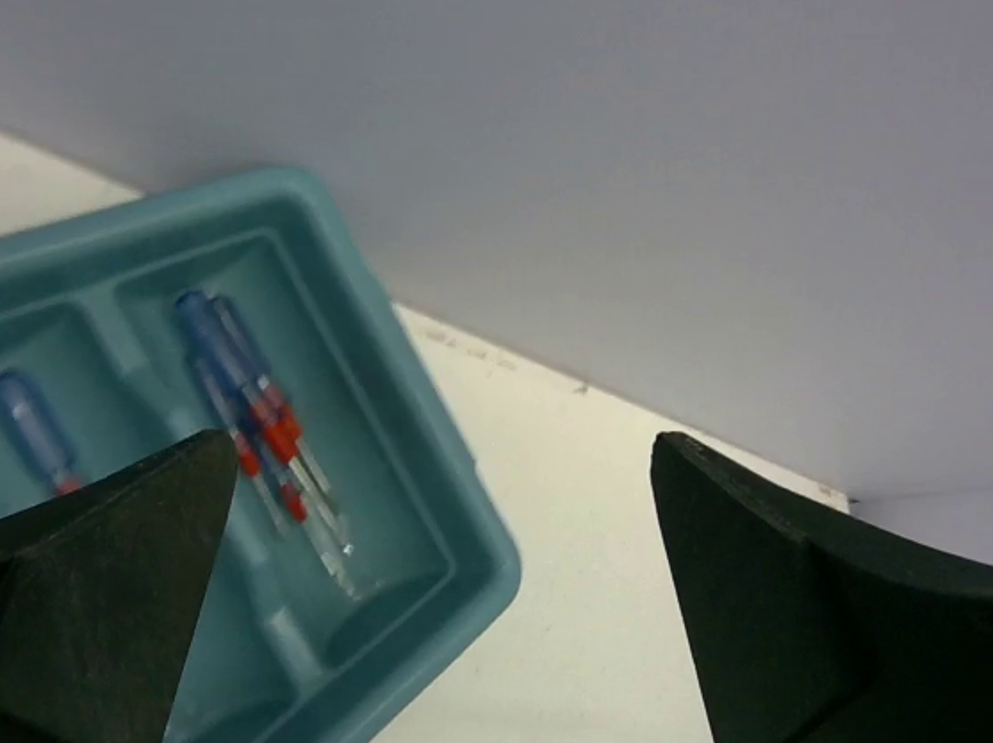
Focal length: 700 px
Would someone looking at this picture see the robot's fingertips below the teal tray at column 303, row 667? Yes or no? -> No.
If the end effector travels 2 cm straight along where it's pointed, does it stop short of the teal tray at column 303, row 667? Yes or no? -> Yes.
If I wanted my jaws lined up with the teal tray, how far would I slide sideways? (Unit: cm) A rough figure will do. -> Left: 8 cm.
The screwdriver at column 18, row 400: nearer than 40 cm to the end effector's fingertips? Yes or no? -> Yes.
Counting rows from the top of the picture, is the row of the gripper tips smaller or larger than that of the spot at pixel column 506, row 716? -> Smaller.
